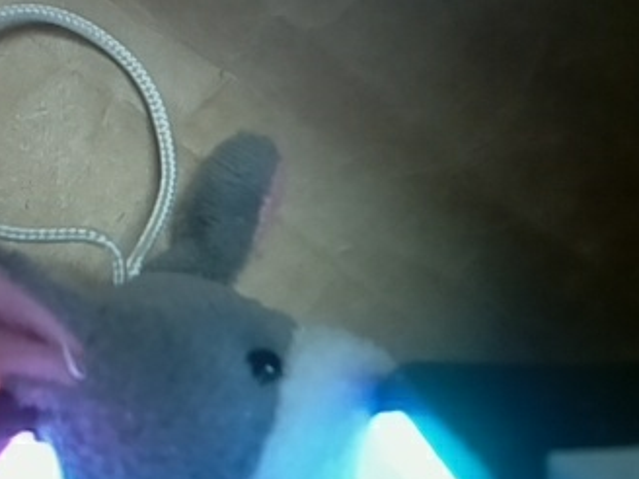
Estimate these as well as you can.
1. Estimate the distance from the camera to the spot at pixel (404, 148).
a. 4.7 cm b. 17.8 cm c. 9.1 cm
c
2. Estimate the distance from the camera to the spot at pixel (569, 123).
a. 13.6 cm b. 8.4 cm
b
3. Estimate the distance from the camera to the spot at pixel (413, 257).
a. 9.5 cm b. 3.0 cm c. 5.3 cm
a
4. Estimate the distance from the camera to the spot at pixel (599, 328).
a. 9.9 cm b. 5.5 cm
a
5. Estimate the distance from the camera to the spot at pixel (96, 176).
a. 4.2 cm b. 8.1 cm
b
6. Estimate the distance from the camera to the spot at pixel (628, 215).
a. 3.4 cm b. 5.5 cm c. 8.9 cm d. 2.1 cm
c
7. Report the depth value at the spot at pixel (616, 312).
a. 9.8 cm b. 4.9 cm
a
